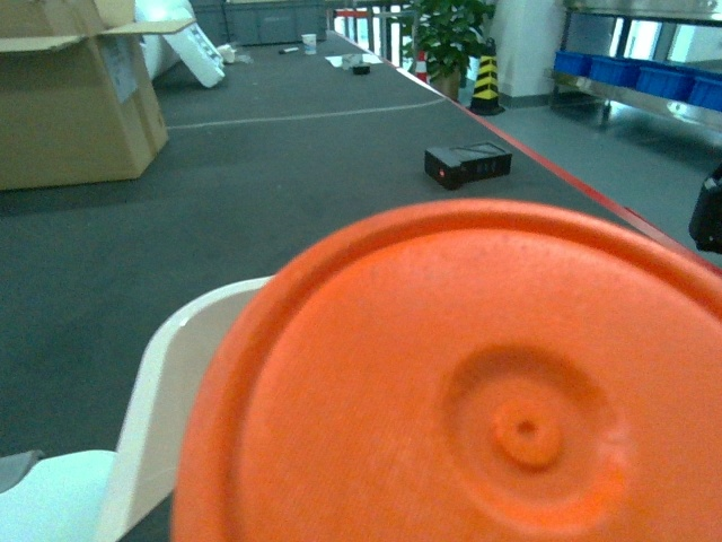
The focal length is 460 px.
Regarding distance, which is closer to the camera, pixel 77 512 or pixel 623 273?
pixel 623 273

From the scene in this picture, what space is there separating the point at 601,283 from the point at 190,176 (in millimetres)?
913

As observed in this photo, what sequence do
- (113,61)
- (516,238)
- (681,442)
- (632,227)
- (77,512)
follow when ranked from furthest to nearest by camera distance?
(113,61), (632,227), (77,512), (516,238), (681,442)

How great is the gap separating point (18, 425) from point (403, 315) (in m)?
0.469

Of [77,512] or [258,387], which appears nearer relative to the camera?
[258,387]

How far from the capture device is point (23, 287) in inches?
22.96

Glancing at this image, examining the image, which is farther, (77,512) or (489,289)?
(77,512)

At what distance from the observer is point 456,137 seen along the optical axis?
998 mm

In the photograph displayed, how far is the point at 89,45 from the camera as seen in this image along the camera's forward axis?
29.18 inches

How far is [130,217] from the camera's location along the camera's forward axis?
0.744m

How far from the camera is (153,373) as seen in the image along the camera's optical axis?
0.225m

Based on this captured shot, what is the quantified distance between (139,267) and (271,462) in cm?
63.1

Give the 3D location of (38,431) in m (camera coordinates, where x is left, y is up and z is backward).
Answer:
(0.287, -0.131, -0.394)

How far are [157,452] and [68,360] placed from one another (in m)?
0.340

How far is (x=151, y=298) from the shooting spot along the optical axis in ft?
1.817

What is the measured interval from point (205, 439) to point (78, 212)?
85.5 cm

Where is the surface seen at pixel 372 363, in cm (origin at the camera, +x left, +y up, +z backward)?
(0.0, -1.2, -6.9)

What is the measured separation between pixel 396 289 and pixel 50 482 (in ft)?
1.250

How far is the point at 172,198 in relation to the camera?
0.798 m

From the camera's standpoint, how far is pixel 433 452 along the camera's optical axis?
0.062 meters

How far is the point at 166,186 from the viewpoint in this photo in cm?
84.1

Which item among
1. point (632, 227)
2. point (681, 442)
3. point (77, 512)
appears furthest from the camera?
point (632, 227)

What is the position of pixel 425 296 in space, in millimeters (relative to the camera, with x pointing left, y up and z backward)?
(-9, -2, -76)
